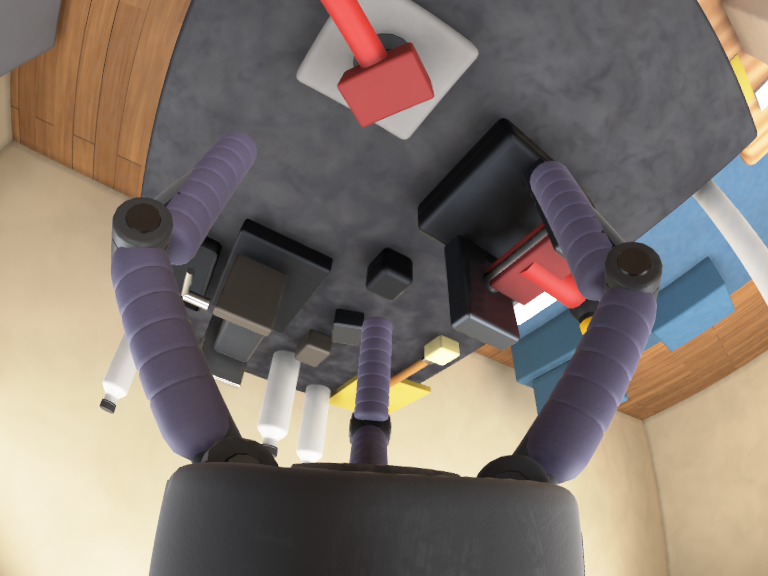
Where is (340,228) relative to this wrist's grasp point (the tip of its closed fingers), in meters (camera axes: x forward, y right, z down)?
(0.356, -0.060, -0.058)

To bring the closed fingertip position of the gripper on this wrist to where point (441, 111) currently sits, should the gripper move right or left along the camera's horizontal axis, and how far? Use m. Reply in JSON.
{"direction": "right", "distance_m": 0.059}

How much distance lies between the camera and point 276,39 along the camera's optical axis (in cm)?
29.5

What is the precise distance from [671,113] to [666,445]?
4053 millimetres

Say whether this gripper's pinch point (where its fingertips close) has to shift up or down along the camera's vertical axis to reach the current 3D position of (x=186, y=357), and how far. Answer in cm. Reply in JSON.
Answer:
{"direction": "down", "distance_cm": 3.4}

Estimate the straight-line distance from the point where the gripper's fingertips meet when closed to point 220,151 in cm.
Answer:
6.3

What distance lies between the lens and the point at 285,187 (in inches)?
17.15

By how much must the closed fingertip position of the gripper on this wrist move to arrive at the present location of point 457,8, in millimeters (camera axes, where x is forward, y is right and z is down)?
(139, 67, -240)

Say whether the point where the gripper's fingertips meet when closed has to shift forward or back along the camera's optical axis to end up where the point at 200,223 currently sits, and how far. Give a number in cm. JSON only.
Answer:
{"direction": "back", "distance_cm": 5.2}

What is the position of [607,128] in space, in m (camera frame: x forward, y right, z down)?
(0.341, 0.259, -0.185)

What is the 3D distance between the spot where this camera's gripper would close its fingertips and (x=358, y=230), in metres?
0.363

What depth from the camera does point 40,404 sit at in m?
0.737

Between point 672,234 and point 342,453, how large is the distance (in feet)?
5.438

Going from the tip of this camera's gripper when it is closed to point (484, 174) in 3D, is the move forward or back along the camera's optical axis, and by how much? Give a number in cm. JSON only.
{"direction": "forward", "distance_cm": 22.6}

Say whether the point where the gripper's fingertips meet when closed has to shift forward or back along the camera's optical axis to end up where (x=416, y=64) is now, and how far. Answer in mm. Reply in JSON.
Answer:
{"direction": "forward", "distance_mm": 87}

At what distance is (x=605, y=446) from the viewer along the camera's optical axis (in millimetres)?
2417

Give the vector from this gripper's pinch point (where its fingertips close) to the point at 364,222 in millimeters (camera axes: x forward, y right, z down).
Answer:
(346, -27, -64)

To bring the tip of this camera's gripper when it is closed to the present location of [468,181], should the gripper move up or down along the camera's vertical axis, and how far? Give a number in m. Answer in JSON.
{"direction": "up", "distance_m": 0.089}

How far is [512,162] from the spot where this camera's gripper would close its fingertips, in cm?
27.0

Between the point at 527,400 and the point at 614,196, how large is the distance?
2009 mm
